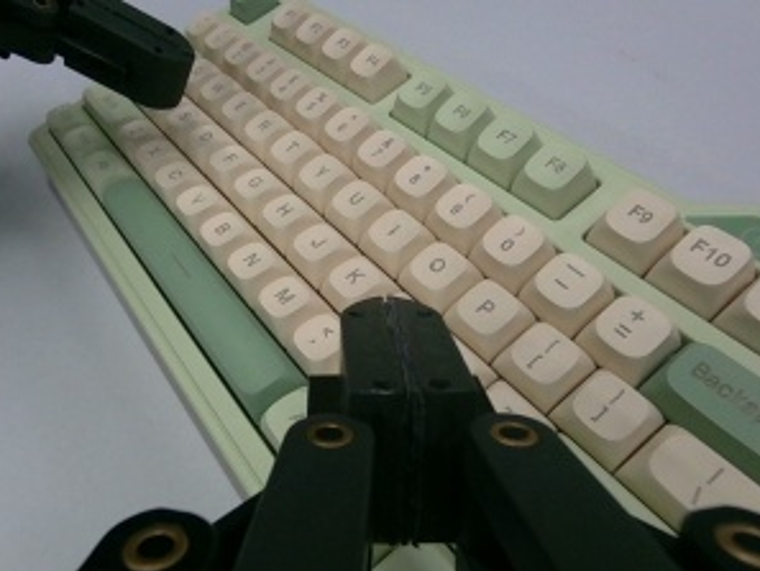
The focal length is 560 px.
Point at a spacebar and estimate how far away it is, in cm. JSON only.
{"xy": [252, 364], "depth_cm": 15.0}
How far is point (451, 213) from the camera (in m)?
0.159
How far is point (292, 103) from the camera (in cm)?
20.8
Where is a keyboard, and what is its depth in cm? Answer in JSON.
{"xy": [664, 321], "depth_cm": 12.7}
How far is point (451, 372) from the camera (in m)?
0.077
